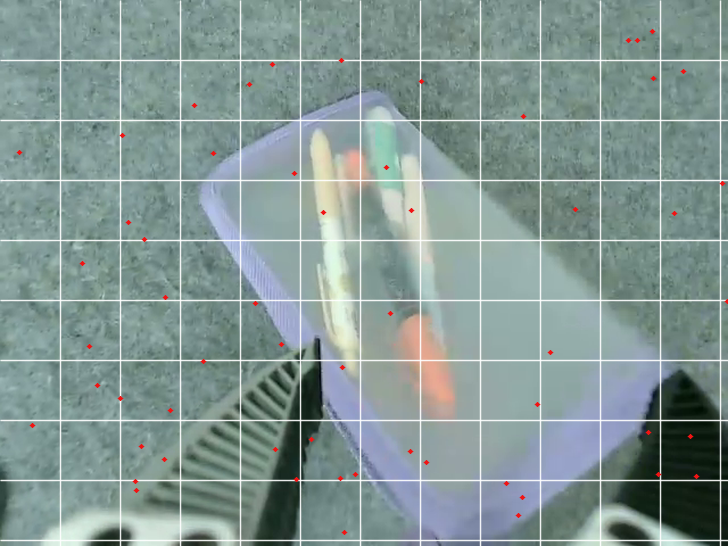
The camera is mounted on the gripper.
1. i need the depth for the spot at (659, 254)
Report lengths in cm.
Approximately 36.5 centimetres
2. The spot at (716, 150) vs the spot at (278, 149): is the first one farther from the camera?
Yes
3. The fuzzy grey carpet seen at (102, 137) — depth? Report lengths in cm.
Approximately 27.0 centimetres
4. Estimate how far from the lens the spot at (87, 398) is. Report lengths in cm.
Approximately 26.0 centimetres
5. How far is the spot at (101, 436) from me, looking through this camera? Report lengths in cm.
Approximately 26.0 centimetres
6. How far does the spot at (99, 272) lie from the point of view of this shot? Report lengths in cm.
Approximately 26.5 centimetres
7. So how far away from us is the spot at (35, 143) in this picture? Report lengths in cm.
Approximately 26.2 centimetres
